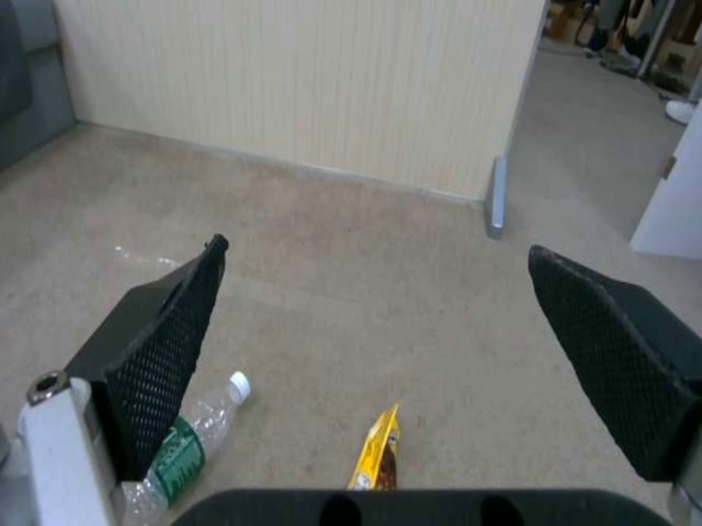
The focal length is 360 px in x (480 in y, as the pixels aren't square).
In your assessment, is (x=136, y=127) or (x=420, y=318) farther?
(x=136, y=127)

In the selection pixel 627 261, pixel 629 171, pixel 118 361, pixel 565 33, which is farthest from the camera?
pixel 565 33

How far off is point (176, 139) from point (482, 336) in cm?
92.0

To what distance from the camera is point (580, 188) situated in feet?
3.824

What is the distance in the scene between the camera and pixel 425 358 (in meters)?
0.619

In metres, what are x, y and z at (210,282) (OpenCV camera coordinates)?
(-0.045, 0.004, 0.114)

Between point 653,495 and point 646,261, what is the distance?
584 mm

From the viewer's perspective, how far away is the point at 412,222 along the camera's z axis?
90.4 centimetres

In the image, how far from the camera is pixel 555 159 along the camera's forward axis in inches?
51.45

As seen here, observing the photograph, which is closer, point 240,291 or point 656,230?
point 240,291

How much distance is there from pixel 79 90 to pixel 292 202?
67.8 centimetres

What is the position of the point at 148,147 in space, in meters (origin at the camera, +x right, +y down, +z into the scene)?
(-0.576, -0.249, 1.007)

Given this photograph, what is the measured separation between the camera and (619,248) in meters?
0.940

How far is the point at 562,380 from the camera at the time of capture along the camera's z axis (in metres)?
0.618

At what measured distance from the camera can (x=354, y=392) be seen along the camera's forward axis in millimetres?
556

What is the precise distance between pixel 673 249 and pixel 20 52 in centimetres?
164.2

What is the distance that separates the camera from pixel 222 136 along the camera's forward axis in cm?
101.8

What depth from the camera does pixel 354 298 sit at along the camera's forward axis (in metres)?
0.699

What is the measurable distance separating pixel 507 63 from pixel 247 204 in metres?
0.675

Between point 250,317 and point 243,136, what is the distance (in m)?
0.525

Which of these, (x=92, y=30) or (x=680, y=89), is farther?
(x=680, y=89)

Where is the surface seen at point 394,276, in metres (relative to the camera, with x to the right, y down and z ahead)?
(0.087, 0.019, 0.754)

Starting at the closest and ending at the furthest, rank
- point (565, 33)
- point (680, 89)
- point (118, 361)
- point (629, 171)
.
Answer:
point (118, 361), point (629, 171), point (680, 89), point (565, 33)
